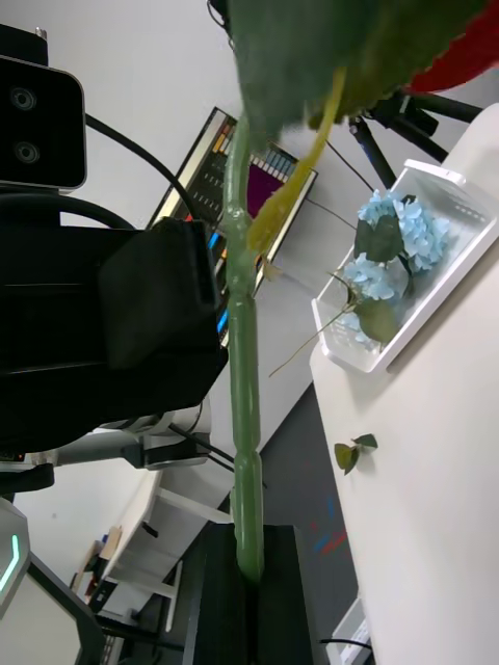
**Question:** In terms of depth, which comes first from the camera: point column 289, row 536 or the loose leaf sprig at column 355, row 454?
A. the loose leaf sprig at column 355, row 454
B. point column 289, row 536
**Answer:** B.

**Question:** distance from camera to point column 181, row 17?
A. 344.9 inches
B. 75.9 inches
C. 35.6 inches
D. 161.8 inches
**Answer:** B.

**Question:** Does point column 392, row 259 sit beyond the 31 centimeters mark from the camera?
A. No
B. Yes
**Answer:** B.

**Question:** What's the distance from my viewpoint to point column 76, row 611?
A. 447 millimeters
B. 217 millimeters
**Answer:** A.

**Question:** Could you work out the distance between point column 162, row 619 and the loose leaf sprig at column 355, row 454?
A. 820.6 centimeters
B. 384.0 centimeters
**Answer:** B.

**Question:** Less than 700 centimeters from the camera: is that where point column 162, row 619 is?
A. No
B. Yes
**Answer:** B.

